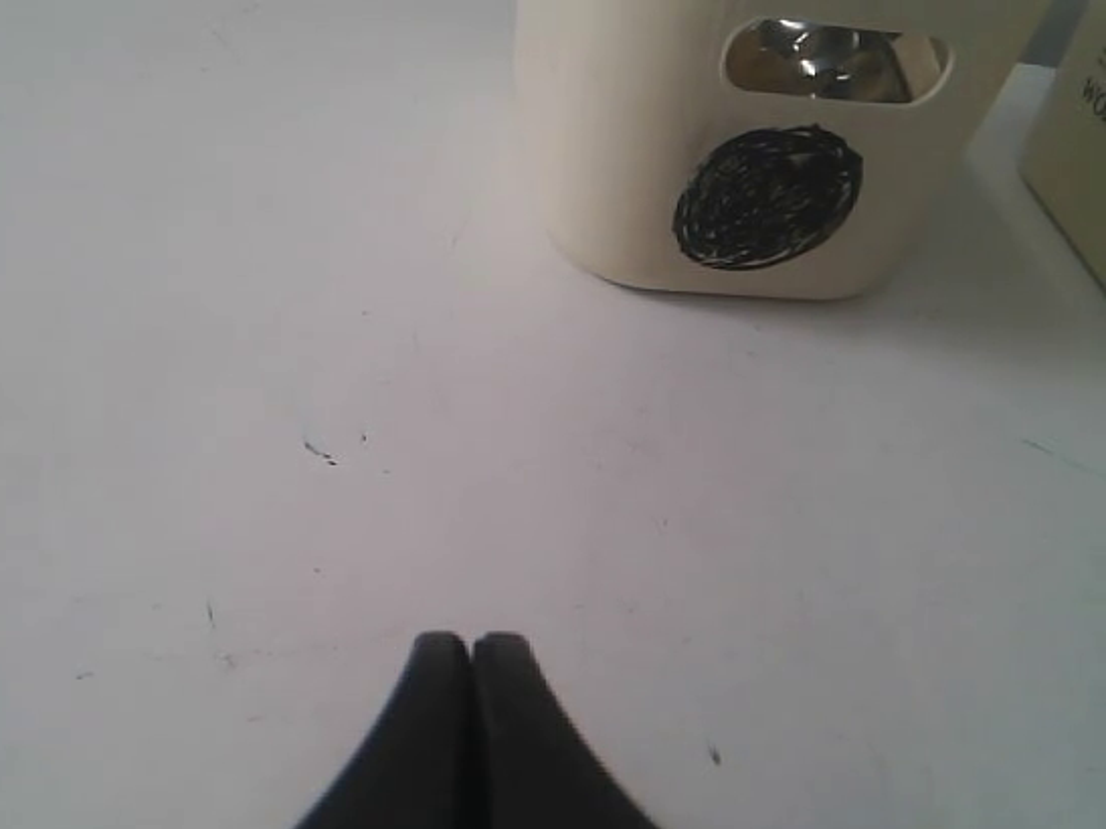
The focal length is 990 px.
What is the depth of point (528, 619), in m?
0.283
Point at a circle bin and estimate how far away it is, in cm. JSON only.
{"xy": [753, 146], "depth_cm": 35.4}
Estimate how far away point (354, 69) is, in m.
0.532
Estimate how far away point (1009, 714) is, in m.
0.280
